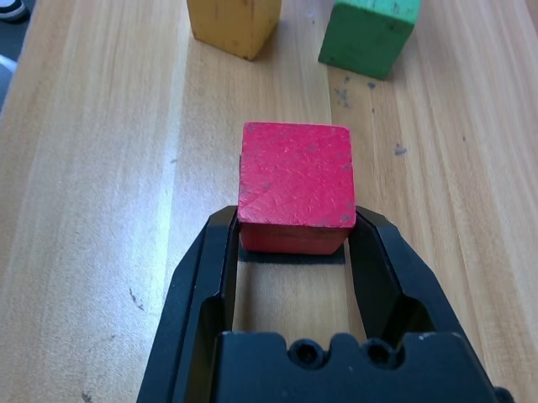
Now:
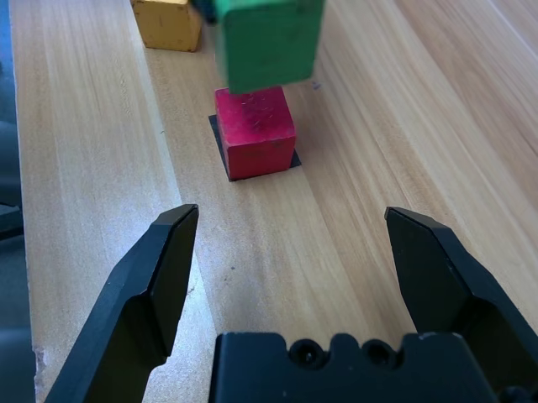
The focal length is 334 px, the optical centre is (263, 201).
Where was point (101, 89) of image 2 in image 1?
[119, 81]
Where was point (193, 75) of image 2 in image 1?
[240, 93]
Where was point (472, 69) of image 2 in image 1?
out of view
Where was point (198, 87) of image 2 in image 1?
[241, 111]
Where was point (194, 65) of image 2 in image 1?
[246, 78]
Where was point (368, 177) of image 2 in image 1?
hidden
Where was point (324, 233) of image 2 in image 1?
hidden
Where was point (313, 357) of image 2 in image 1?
on the gripper
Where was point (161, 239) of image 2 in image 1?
on the gripper
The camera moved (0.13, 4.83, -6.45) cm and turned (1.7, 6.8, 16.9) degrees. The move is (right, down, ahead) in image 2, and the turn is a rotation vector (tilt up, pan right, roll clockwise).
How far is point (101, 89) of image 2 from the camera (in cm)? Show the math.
In image 1: (119, 81)
Lens distortion: small
Without the rotation = (119, 81) rotated by (-1.7, -6.8, -16.9) degrees = (41, 140)
Parallax in x = 41 − 101 = -60 px
Pixels from centre = 41 − 263 = -222 px
Depth = (focal length × move right − pixels from centre × move ahead) / parallax = (334 × 0.13 − (-222) × (-6.45)) / (-60) = (43.42 − 1431.9) / (-60) = -1388.48 / (-60) = 23.1 cm
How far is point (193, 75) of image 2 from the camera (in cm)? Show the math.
In image 1: (240, 93)
Lens distortion: small
Without the rotation = (240, 93) rotated by (-1.7, -6.8, -16.9) degrees = (171, 119)
Parallax in y = 119 − 75 = 44 px
Pixels from centre = 119 − 201 = -82 px
Depth = (focal length × move down − pixels from centre × move ahead) / parallax = (334 × 4.83 − (-82) × (-6.45)) / 44 = (1613.22 − 528.9) / 44 = 1084.32 / 44 = 24.6 cm
